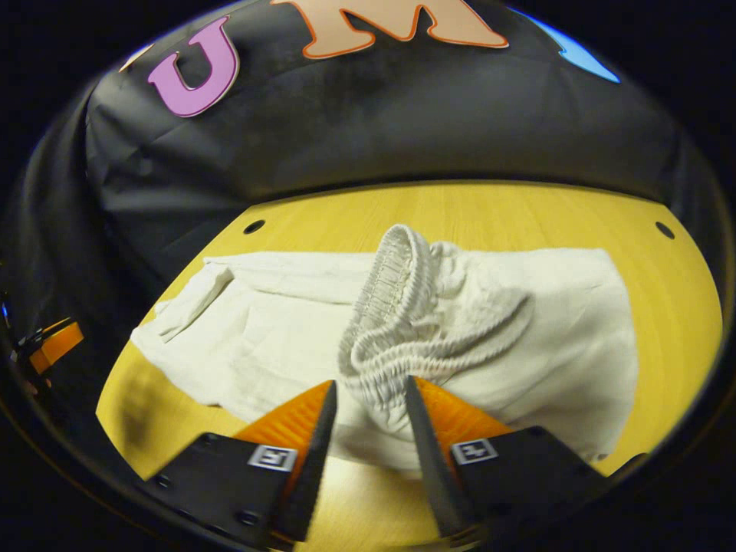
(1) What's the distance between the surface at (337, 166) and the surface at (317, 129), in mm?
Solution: 112
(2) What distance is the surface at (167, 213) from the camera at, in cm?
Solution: 66.9
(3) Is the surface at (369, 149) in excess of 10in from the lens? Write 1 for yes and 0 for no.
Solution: 1
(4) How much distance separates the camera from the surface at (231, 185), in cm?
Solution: 58.0
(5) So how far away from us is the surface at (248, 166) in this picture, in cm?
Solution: 50.9
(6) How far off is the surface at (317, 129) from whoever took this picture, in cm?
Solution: 39.8
